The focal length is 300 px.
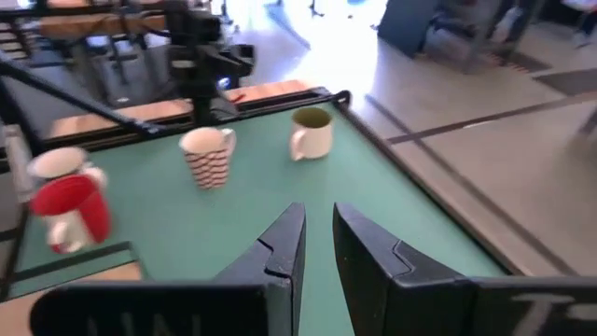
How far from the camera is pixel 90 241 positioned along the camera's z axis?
50.5 cm

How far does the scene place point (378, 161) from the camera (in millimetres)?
723

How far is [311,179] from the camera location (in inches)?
26.42

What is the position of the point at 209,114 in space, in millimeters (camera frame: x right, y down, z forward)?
(-218, -135, 756)

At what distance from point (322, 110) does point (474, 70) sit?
3166 mm

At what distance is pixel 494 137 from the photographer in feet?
7.37

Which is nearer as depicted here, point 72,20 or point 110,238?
point 110,238

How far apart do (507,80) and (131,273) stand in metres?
3.65

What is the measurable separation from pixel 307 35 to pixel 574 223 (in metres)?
3.12

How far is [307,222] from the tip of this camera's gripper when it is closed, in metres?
0.48

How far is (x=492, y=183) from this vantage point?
186.6 cm

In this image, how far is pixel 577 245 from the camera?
1.54 m

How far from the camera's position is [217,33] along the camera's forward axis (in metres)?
0.56

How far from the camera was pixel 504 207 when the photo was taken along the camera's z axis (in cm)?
172.3

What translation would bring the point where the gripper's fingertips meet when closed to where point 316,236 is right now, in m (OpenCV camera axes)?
(0.026, 0.107, 0.447)

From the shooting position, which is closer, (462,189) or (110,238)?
(110,238)

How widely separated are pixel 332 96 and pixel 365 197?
1.406 ft

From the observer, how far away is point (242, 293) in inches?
1.35

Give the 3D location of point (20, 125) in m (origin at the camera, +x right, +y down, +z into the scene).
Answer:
(-0.544, -0.084, 0.591)

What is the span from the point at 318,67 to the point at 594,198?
229.8cm

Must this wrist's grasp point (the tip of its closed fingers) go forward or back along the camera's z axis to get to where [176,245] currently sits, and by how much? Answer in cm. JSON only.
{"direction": "forward", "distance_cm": 42.1}

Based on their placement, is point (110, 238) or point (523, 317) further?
point (110, 238)

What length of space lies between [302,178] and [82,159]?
42.1cm

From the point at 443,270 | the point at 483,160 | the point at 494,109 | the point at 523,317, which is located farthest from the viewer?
the point at 494,109

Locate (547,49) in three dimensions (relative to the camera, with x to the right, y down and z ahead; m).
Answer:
(3.002, -1.428, 3.586)

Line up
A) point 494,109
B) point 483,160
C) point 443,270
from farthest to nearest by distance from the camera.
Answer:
point 494,109, point 483,160, point 443,270

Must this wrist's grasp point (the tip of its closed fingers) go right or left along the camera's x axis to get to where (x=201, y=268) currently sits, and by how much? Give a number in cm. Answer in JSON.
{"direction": "left", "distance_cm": 16.9}
